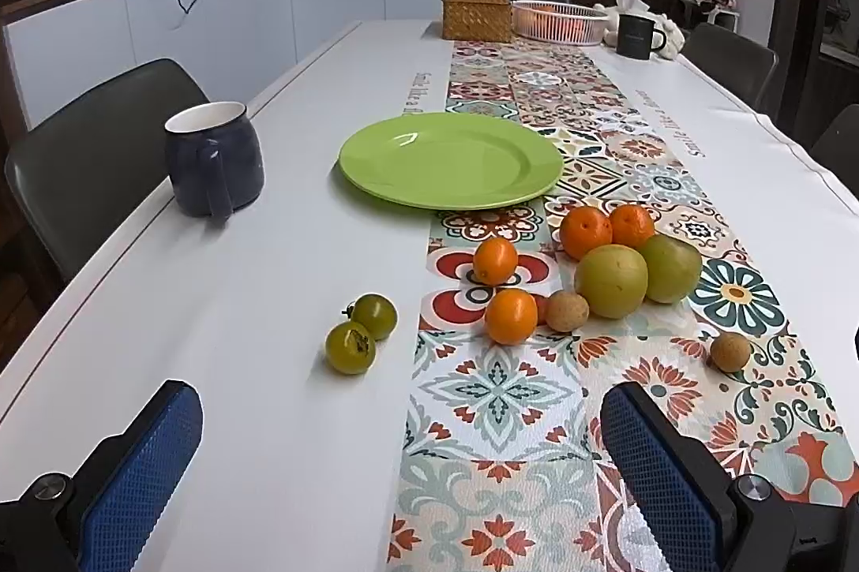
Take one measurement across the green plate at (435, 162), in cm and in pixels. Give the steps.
Physical size: about 21.9 cm
Edges: (339, 161), (562, 161)
Apparent size = 562 - 339 = 223 px
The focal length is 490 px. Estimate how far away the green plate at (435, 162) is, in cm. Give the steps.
Distance from the camera = focal length * physical size / apparent size = 490 * 21.9 / 223 = 48.1 cm
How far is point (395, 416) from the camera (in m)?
0.252
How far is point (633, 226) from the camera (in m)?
0.342
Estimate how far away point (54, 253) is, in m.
0.373
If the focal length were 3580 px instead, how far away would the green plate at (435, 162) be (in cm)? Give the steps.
Distance from the camera = focal length * physical size / apparent size = 3580 * 21.9 / 223 = 351.6 cm
